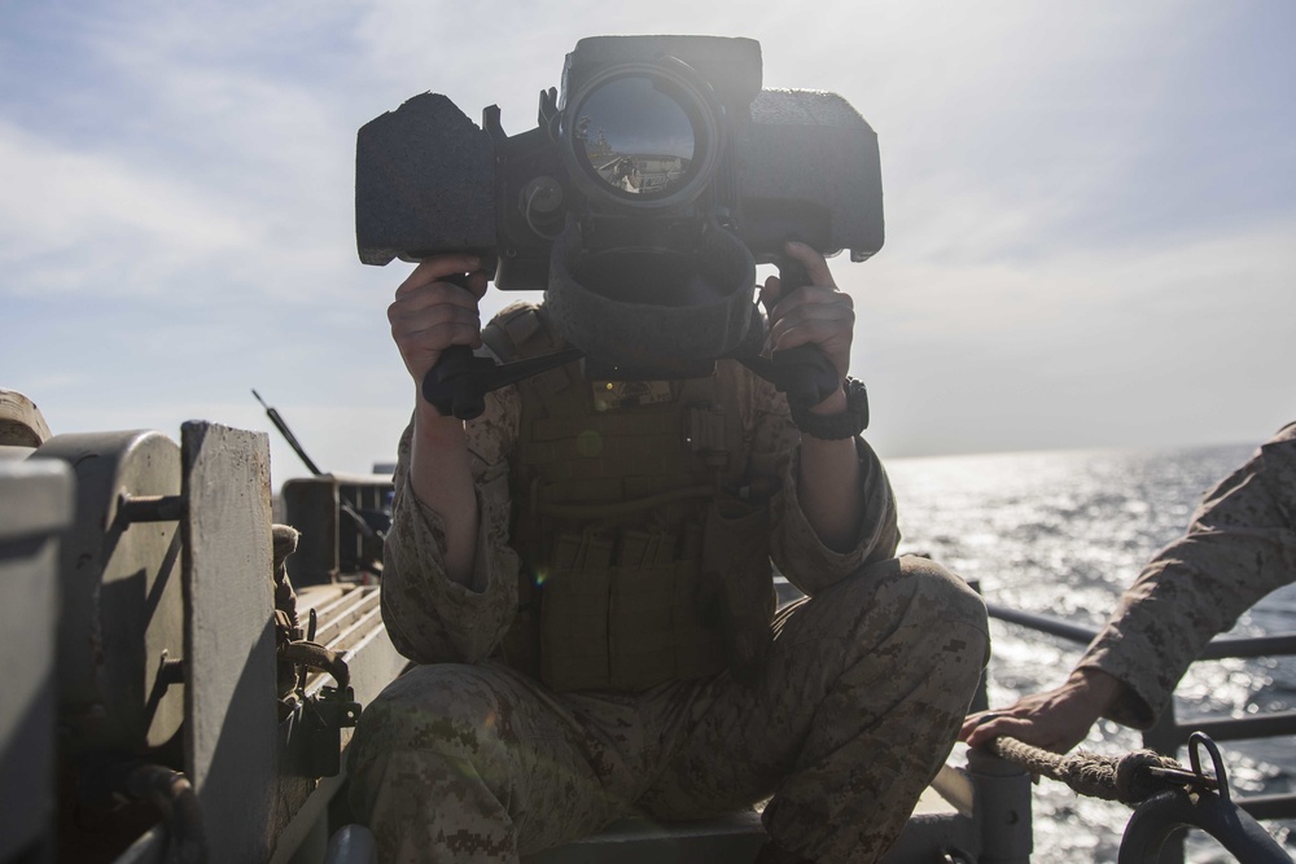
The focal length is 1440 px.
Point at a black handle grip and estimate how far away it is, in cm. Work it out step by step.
Pixel: (802, 358)
Edge pixels: (786, 254), (813, 404)
Apparent size = √((813 − 786)² + (404 − 254)²) = 152 px
Physical size ≈ 15.1 cm
Distance from the camera = focal length × physical size ÷ apparent size = 1440 × 15.1 ÷ 152 = 143.1 cm
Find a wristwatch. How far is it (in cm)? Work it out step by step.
Pixel: (837, 420)
Edge pixels: (797, 428), (867, 404)
Apparent size = √((867 − 797)² + (428 − 404)²) = 74 px
Physical size ≈ 7.7 cm
Distance from the camera = focal length × physical size ÷ apparent size = 1440 × 7.7 ÷ 74 = 149.8 cm
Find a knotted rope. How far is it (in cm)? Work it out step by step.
Pixel: (1095, 771)
Edge pixels: (986, 745), (1181, 784)
Apparent size = √((1181 − 986)² + (784 − 745)²) = 199 px
Physical size ≈ 19.9 cm
Distance from the camera = focal length × physical size ÷ apparent size = 1440 × 19.9 ÷ 199 = 144.0 cm
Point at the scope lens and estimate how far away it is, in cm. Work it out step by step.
Pixel: (635, 137)
Edge pixels: (589, 95), (683, 184)
Apparent size = √((683 − 589)² + (184 − 95)²) = 129 px
Physical size ≈ 11.6 cm
Distance from the camera = focal length × physical size ÷ apparent size = 1440 × 11.6 ÷ 129 = 129.5 cm
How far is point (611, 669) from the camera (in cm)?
159.5
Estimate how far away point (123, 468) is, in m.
1.057
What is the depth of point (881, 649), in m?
1.464
